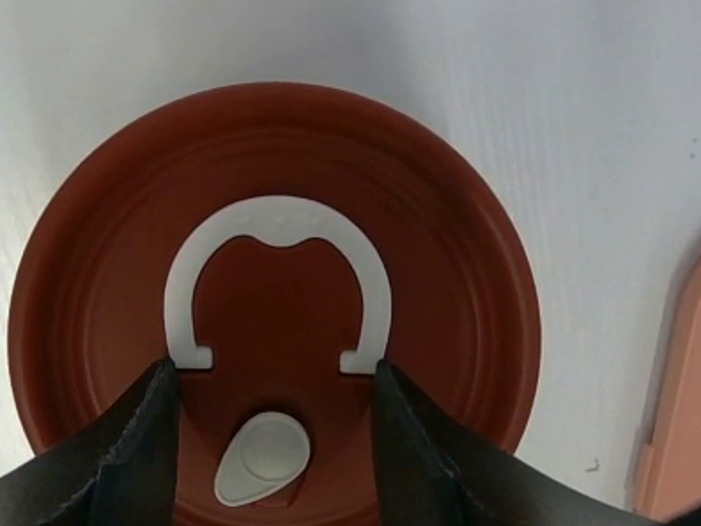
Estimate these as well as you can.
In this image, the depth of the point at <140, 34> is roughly 18.9 cm.
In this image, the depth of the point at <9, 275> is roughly 20.0 cm.
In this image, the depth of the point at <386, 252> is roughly 15.4 cm.
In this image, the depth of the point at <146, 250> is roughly 15.0 cm.
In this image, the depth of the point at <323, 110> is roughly 14.6 cm.
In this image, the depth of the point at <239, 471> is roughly 15.0 cm.
